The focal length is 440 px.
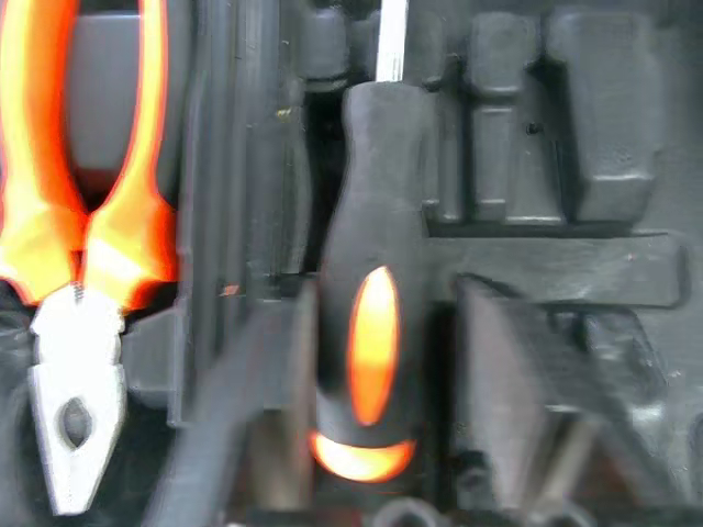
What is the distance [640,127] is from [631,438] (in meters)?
0.07

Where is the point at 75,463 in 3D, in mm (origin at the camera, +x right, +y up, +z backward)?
(-58, -42, -90)

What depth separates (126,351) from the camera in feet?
0.30

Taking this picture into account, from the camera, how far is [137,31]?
0.11 meters

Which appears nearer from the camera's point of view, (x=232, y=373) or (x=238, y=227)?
(x=232, y=373)

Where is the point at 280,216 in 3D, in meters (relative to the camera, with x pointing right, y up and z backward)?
(-0.015, 0.011, -0.094)

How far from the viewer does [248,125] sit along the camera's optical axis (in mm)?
94

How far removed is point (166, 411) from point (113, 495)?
2.0 centimetres

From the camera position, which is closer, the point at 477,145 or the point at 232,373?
the point at 232,373

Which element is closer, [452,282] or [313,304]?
[313,304]

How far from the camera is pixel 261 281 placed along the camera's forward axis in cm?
9.2

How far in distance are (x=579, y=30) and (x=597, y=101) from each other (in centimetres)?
1.7

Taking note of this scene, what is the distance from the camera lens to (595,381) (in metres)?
0.06

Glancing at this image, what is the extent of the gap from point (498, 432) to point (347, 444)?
0.03 metres

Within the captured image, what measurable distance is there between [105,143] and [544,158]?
4.10 inches

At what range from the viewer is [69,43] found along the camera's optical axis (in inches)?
4.24

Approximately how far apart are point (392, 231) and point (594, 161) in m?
0.05

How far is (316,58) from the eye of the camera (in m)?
0.10

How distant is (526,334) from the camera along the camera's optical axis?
0.237ft

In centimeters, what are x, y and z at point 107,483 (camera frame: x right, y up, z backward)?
(-5.1, -4.6, -9.1)

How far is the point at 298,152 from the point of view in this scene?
97 millimetres
